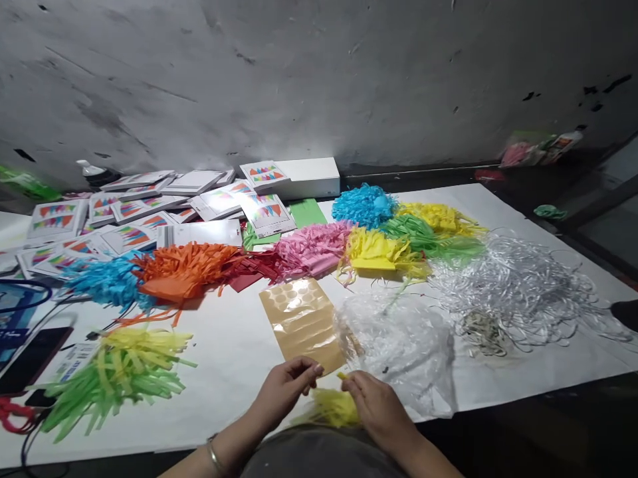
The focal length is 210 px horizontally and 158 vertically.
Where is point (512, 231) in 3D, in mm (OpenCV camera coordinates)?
(696, -35, 715)

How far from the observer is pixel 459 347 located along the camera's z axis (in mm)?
474

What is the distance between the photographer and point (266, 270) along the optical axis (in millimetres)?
664

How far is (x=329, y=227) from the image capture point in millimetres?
727

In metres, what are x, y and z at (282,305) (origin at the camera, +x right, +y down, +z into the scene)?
(-0.099, 0.242, 0.591)

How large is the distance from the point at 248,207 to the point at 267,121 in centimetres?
45.3

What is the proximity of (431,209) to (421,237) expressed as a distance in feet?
0.797

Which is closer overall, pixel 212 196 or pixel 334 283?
pixel 334 283

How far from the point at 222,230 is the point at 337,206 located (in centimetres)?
44.6

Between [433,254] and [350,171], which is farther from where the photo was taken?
[350,171]

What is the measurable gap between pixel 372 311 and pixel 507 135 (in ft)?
3.912

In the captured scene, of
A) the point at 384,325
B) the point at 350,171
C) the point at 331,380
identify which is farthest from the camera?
the point at 350,171

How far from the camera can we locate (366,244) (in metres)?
0.651

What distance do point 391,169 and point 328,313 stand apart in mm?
958

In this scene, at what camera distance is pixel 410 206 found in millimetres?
805

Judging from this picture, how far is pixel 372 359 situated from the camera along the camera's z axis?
1.543 ft

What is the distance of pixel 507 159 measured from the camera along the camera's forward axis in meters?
0.984

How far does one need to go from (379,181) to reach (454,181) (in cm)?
35.0

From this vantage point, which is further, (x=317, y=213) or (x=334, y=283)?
(x=317, y=213)

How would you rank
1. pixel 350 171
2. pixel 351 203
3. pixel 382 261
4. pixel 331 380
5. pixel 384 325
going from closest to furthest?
pixel 331 380 < pixel 384 325 < pixel 382 261 < pixel 351 203 < pixel 350 171

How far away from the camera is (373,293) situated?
57.2 cm

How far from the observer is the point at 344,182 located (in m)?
1.115

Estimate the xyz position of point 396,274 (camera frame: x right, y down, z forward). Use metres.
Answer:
(0.235, 0.144, 0.626)
